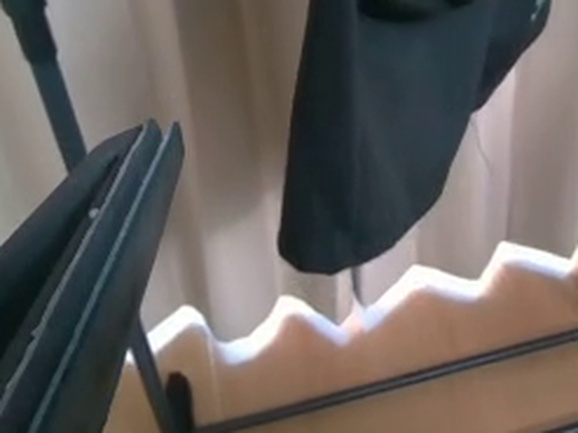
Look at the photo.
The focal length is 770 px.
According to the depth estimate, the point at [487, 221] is 1.316m from the camera.
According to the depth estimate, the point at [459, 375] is 1.299m from the camera.
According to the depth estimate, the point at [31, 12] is 0.651m from the camera.
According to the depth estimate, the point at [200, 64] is 1.006m from the camera.
